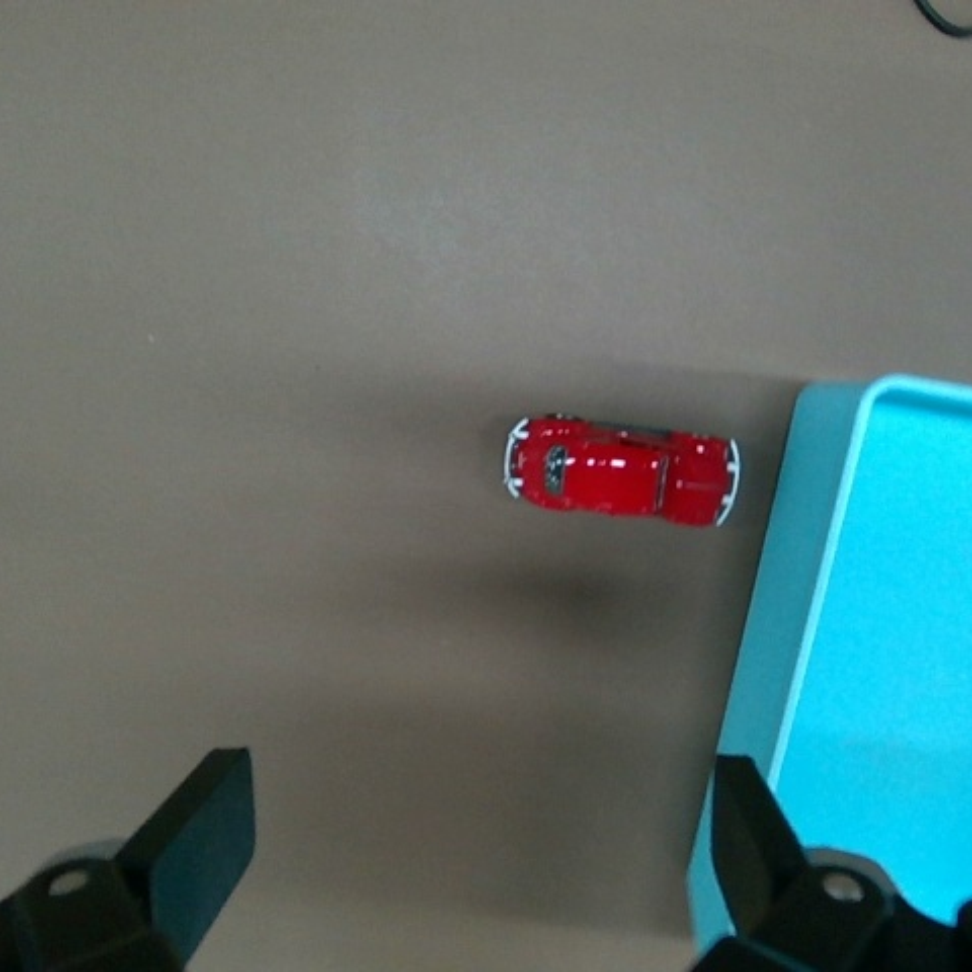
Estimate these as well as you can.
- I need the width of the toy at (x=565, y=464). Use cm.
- I'd say 4.5 cm.
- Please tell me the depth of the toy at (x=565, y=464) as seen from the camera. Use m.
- The toy at (x=565, y=464) sits about 0.371 m away.
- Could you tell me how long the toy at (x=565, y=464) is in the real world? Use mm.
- 117 mm or so.
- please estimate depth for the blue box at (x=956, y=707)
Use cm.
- Roughly 43.5 cm.
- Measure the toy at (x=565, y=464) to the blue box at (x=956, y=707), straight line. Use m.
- About 0.266 m apart.
